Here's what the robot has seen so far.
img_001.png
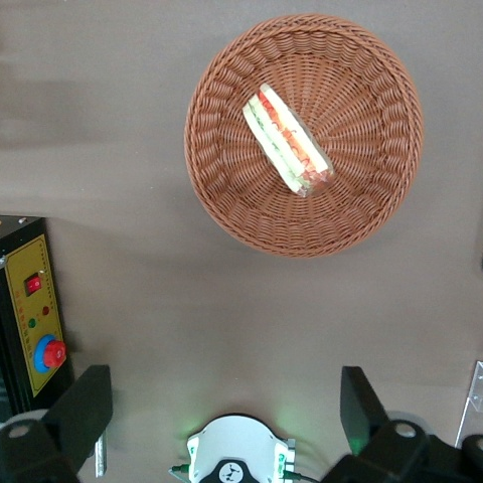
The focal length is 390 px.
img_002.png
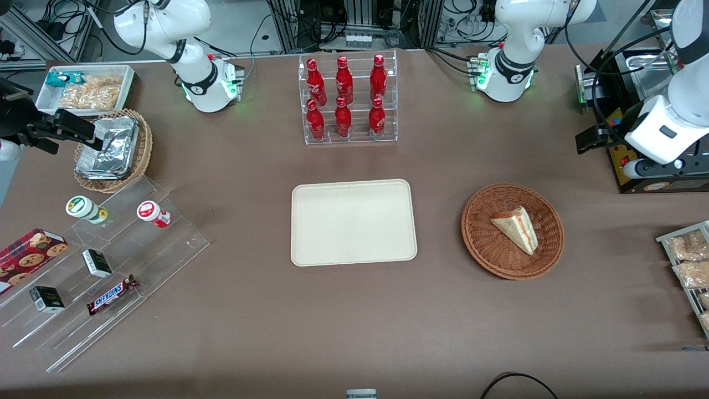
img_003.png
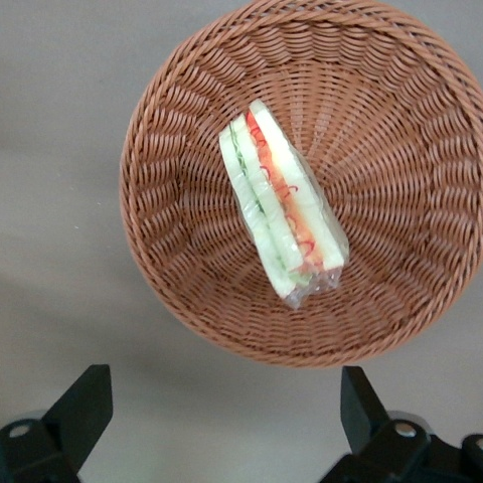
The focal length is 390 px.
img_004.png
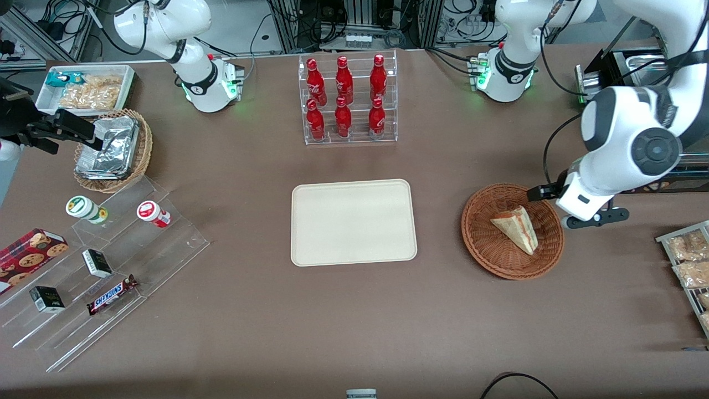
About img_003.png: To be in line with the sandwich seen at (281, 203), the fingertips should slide 2.8 centimetres to the right.
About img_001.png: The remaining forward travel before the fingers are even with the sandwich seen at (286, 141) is 30.1 centimetres.
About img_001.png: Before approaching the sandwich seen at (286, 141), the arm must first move 4.5 centimetres to the right and 12.3 centimetres up.
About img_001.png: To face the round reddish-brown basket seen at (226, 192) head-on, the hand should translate 2.9 centimetres to the left and 6.3 centimetres up.
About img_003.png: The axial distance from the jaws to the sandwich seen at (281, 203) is 10.5 centimetres.
